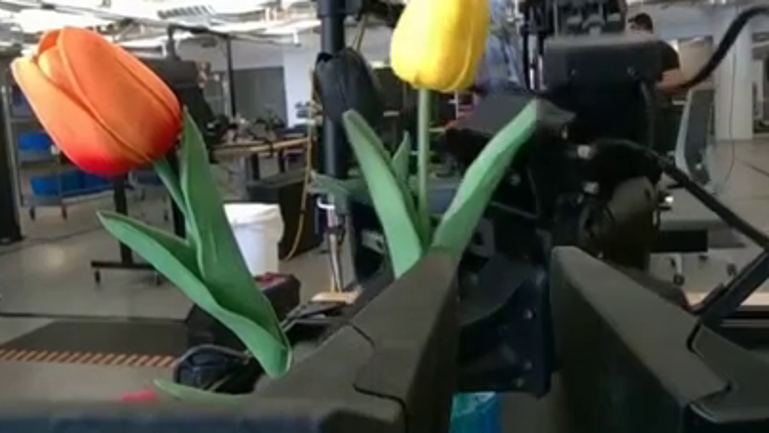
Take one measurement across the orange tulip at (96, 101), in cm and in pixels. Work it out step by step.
Real size ~ 3.3 cm
Edges: (55, 142), (138, 60)
Apparent size = sqrt((138 - 55)**2 + (142 - 60)**2) = 117 px
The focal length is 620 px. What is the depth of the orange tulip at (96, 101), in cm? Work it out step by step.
Depth = focal length * real size / apparent size = 620 * 3.3 / 117 = 17.5 cm
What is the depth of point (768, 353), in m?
0.66
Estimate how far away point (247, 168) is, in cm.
498.2
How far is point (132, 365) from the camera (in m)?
2.76
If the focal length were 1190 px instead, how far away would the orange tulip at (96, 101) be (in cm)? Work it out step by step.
Depth = focal length * real size / apparent size = 1190 * 3.3 / 117 = 33.6 cm
